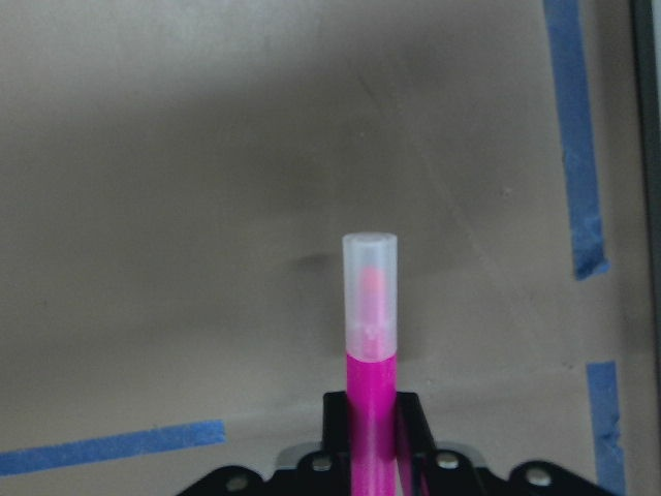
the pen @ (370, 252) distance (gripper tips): 2.4in.
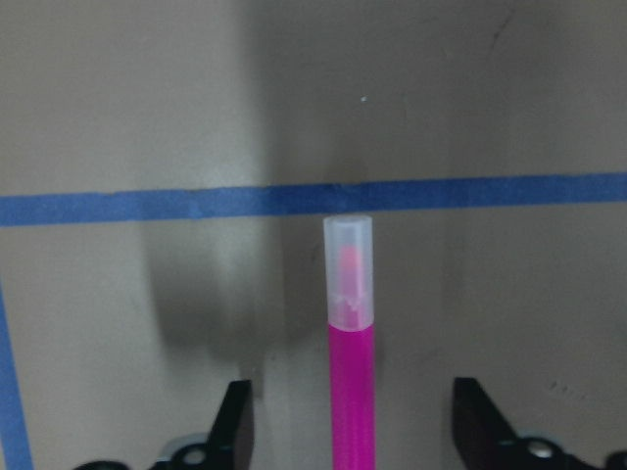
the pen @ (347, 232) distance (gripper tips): 2.4in.
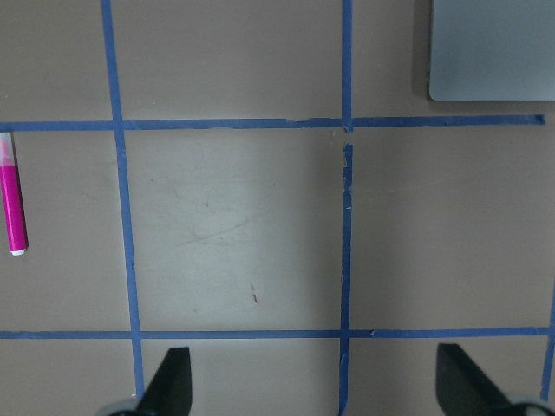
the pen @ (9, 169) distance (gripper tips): 16.2in.
